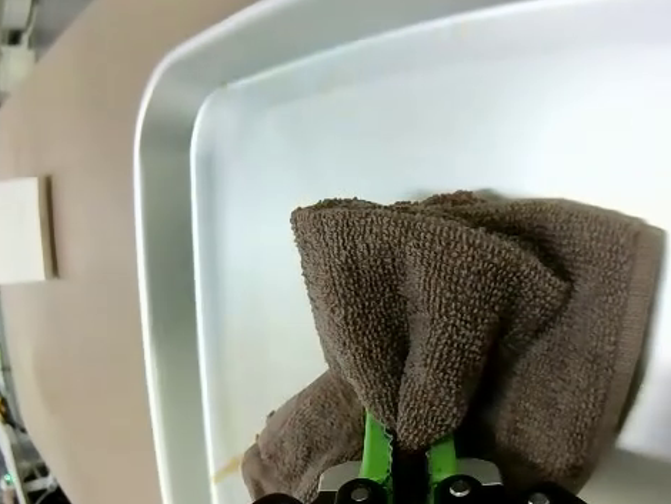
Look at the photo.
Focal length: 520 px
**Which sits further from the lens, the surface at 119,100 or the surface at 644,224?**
the surface at 119,100

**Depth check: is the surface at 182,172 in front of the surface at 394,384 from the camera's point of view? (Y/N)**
N

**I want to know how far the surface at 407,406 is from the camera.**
around 4.6 inches

